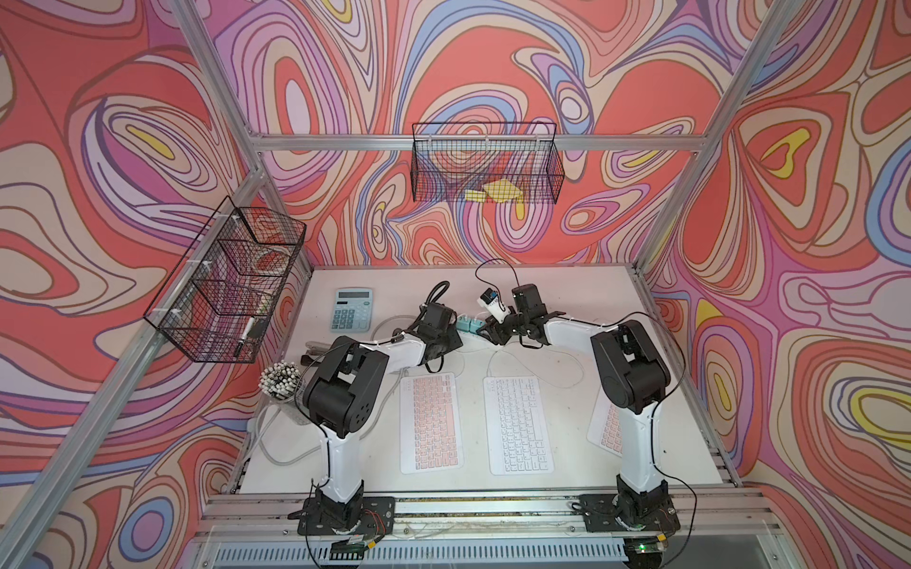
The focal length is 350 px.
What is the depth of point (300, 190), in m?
1.033
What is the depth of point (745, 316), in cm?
80.9
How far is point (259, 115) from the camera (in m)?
0.871
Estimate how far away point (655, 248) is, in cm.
118.5
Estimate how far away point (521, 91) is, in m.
0.855
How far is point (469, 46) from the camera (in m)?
0.779
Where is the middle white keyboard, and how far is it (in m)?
(518, 433), 0.864 m
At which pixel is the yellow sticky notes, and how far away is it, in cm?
(503, 189), 92.6 cm
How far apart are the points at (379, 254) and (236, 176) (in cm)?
47.7
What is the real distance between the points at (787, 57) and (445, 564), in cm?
124.2
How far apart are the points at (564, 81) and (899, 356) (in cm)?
80.1
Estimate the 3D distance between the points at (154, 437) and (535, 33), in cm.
112.2
